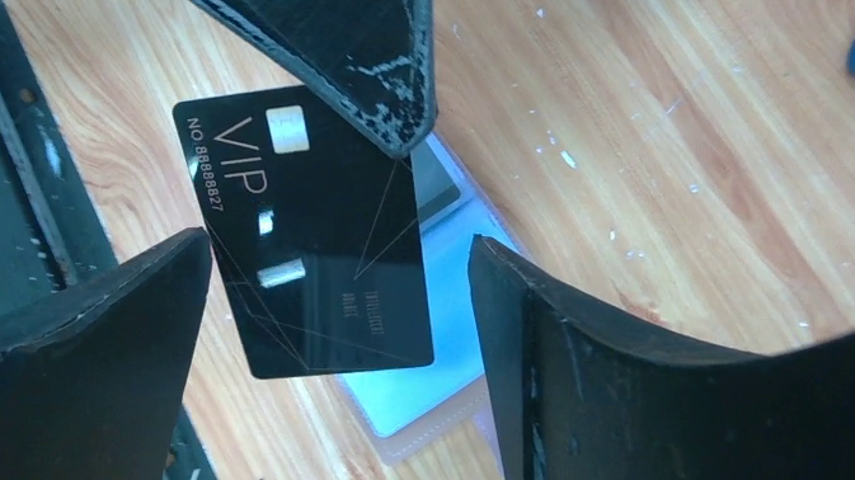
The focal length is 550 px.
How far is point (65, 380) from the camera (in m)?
0.075
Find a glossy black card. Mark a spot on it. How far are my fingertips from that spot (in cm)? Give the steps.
Where the fingertips would meet: at (337, 244), depth ≈ 14.9 cm
Glossy black card: at (306, 197), depth ≈ 13.2 cm
Forward = object depth - fingertip depth = 13.2 - 14.9 = -1.7 cm
Right of the fingertips ≈ -0.7 cm
Down from the fingertips ≈ -1.3 cm
Total distance = √(forward² + right² + down²) = √((-1.7)² + (-0.7)² + (-1.3)²) = 2.3 cm
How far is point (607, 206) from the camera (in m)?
0.239
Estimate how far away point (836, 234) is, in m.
0.226
